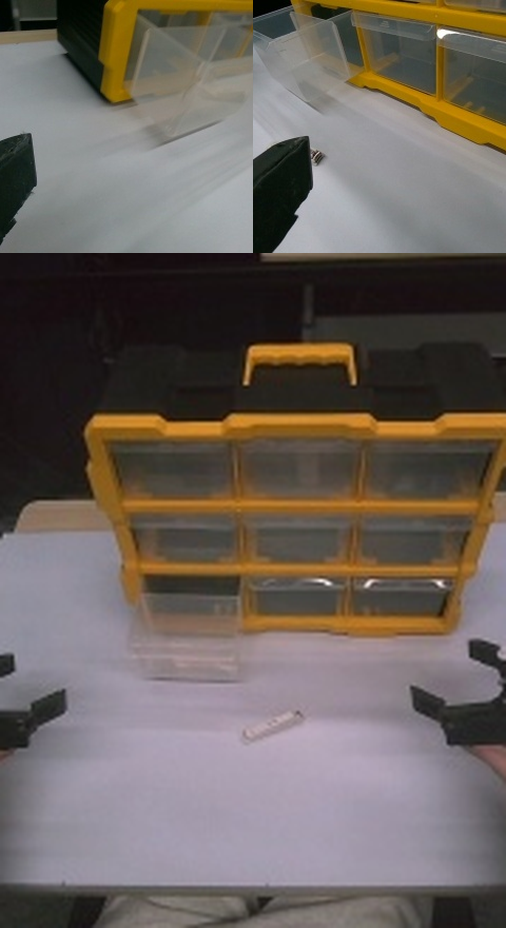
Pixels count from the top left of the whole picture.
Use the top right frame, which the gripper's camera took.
The point at column 483, row 30 lies at roughly 6.6 inches from the camera.
In this photo, of the point at column 490, row 173 and the point at column 271, row 89, the more distant one is the point at column 271, row 89.
The point at column 342, row 168 has a depth from the camera of 9.1 inches.
The straight-line distance between the point at column 490, row 173 and the point at column 492, row 198 is 1.0 inches.
The Euclidean distance from the point at column 342, row 168 to the point at column 271, row 89 measures 9.0 inches.
Straight-line distance, the point at column 437, row 215 to the point at column 309, row 124: 7.7 inches.
The distance from the camera to the point at column 309, row 124 is 11.7 inches.
Along the camera's viewing axis, the point at column 437, row 215 is 6.9 inches out.
